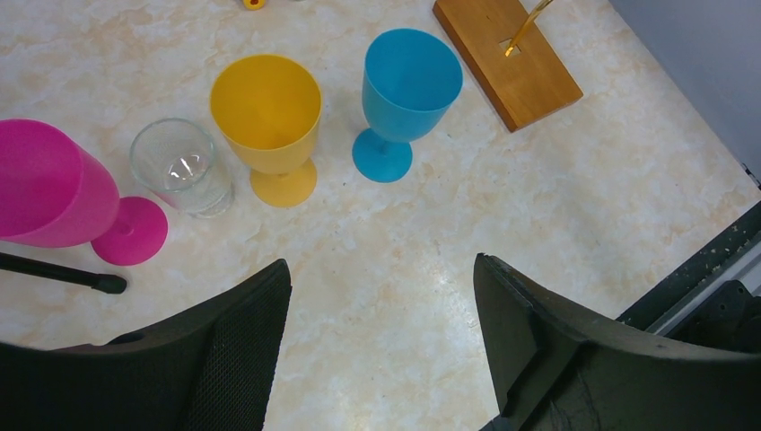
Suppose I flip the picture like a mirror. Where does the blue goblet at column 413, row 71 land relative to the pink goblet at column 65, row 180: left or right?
Left.

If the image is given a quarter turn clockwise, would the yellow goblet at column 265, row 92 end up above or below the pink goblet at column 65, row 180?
Below.

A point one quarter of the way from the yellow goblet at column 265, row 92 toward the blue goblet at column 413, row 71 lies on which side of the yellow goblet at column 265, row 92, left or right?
Right.

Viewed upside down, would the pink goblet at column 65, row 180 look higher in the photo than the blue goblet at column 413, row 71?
Yes.

